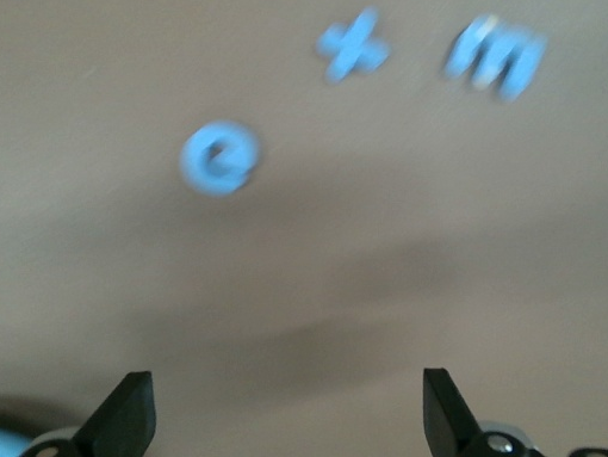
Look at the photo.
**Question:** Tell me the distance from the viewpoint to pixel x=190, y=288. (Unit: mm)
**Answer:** 243 millimetres

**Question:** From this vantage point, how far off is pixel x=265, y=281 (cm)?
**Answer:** 23.9 centimetres

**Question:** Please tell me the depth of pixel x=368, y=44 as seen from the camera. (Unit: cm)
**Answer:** 20.9 centimetres

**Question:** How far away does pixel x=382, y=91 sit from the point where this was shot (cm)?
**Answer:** 21.7 centimetres

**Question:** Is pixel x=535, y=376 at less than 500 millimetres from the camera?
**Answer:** Yes

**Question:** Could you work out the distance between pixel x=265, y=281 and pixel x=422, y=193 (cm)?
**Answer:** 9.1 centimetres

